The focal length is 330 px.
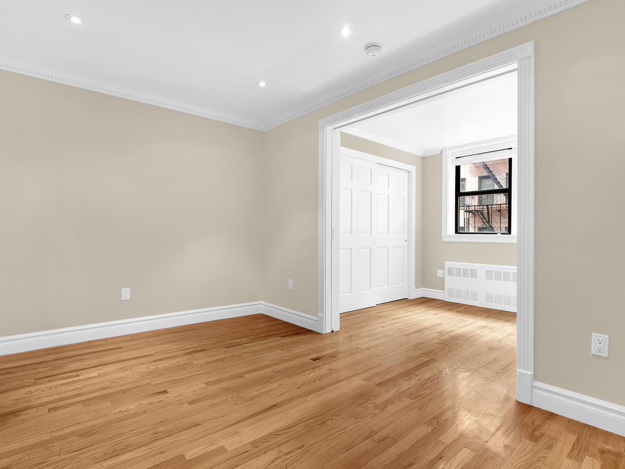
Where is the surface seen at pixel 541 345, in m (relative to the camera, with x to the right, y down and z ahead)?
(1.45, 0.70, 2.05)

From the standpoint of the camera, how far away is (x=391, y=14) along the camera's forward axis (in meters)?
2.25

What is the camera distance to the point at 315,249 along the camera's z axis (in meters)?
3.83

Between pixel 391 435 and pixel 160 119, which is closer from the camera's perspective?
pixel 391 435

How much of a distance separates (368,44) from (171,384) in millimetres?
2984

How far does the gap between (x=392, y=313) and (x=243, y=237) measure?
91.6 inches

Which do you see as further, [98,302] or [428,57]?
[98,302]

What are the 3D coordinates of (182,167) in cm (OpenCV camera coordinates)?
(-155, -79, 395)

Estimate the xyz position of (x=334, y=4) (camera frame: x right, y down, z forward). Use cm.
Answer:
(15, -151, 217)

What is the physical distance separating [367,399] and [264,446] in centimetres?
77

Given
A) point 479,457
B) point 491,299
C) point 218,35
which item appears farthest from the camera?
point 491,299

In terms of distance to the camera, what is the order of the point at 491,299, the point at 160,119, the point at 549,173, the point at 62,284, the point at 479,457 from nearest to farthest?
the point at 479,457, the point at 549,173, the point at 62,284, the point at 160,119, the point at 491,299

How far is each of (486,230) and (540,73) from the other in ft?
11.7

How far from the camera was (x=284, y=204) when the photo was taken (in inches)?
169

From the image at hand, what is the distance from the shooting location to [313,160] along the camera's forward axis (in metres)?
3.85

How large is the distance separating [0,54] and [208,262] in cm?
268

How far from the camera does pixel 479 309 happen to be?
482 centimetres

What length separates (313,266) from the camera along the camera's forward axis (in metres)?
3.83

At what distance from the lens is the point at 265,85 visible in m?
3.42

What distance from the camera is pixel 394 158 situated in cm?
539

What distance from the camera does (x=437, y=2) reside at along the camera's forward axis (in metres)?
2.12

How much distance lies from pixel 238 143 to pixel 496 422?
13.1 feet

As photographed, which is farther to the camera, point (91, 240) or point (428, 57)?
point (91, 240)
